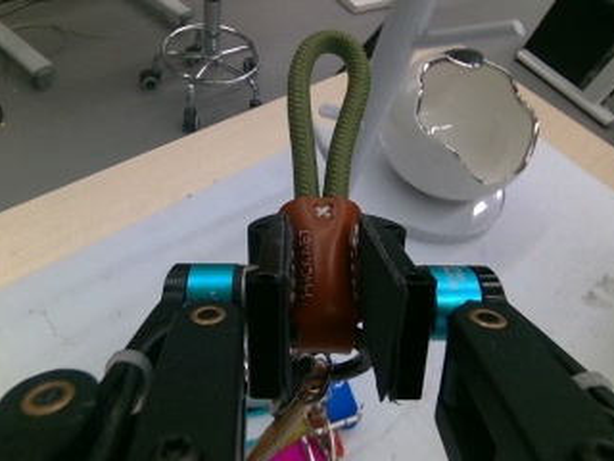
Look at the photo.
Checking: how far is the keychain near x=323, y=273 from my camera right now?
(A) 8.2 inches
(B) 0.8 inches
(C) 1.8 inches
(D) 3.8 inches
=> (D) 3.8 inches
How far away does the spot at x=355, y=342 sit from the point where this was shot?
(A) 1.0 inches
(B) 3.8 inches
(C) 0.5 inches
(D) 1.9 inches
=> (B) 3.8 inches
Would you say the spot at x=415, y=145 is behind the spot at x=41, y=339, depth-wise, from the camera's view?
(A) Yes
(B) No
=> (A) Yes
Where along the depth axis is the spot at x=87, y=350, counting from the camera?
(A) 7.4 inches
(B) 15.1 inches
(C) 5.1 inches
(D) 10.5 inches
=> (D) 10.5 inches
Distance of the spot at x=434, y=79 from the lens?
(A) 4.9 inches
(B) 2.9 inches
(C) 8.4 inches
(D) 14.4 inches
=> (D) 14.4 inches
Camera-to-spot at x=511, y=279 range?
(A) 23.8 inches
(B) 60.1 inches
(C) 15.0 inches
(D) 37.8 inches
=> (C) 15.0 inches
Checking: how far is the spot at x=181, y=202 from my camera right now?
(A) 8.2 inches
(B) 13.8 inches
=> (B) 13.8 inches
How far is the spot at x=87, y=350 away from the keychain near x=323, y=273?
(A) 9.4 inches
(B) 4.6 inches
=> (A) 9.4 inches
